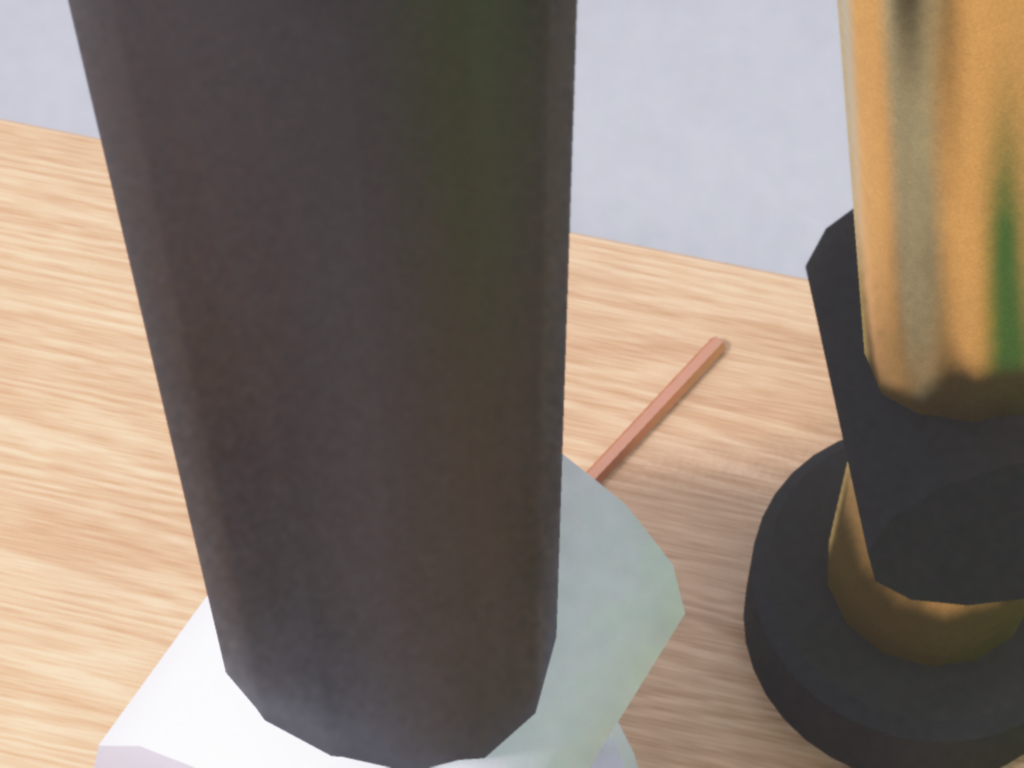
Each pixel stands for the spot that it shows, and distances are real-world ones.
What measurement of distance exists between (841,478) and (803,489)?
0.011 m

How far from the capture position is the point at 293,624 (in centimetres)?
45.1

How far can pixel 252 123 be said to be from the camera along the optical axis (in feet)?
1.054

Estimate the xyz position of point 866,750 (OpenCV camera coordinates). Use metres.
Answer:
(0.089, 0.092, 0.647)

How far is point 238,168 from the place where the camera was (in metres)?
0.330

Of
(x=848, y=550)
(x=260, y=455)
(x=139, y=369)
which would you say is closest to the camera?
(x=260, y=455)

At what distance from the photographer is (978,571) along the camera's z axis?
56.9cm

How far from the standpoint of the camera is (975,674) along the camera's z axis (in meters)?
0.639

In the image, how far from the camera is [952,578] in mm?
570

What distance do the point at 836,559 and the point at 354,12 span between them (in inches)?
14.17

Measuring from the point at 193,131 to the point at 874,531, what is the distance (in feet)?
0.850

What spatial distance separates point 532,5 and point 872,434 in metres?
0.247

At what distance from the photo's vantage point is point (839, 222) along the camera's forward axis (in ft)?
1.887

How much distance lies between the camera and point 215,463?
411 mm

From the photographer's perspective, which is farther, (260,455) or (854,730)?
(854,730)

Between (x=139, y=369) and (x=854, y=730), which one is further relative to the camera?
(x=139, y=369)

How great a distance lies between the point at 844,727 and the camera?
0.642m

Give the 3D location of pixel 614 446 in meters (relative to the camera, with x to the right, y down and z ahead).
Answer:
(0.028, 0.017, 0.706)

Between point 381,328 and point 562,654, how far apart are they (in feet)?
0.581

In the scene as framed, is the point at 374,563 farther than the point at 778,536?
No

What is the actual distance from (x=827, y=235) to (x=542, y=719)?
0.132 m

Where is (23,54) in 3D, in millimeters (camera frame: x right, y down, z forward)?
(-371, -250, 1954)

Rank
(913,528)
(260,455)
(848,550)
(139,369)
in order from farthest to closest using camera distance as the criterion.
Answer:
(139,369)
(848,550)
(913,528)
(260,455)
